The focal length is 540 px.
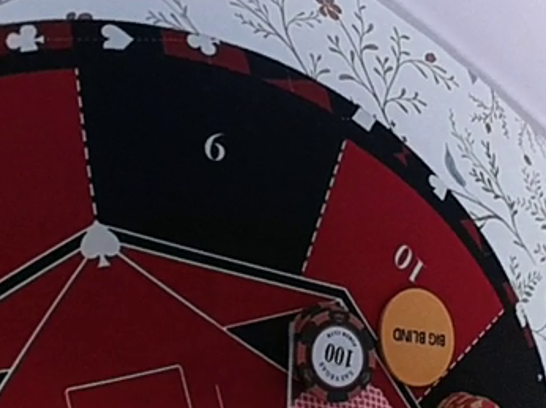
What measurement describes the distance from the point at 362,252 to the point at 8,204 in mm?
159

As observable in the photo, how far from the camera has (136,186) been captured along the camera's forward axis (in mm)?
210

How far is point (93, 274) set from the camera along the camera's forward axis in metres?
0.192

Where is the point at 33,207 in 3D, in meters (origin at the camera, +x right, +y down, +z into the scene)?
(-0.089, 0.001, 0.188)

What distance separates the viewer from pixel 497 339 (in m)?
0.283

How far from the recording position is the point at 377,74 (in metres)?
0.302

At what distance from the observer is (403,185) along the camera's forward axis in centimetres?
28.0

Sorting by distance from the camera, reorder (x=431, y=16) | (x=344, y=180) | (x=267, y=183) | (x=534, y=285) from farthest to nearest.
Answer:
(x=431, y=16)
(x=534, y=285)
(x=344, y=180)
(x=267, y=183)

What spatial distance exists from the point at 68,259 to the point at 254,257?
7.8 cm

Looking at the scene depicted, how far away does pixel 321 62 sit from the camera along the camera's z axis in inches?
11.14

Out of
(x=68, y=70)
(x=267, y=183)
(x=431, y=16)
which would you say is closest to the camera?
(x=68, y=70)

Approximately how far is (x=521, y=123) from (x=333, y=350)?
245mm

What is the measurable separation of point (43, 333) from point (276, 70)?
6.47 inches

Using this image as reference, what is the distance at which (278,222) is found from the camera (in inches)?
9.33

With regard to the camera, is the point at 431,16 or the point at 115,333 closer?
the point at 115,333

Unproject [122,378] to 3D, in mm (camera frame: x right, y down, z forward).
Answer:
(-55, 64, 185)

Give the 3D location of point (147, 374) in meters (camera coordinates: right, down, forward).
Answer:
(-0.047, 0.063, 0.191)

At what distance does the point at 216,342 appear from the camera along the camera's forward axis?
0.207 m

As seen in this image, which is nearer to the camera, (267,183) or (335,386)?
(335,386)

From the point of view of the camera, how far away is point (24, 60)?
0.202 meters

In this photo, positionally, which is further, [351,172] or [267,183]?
[351,172]

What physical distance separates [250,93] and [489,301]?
0.177m

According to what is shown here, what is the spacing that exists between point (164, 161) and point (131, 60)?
4.9 cm
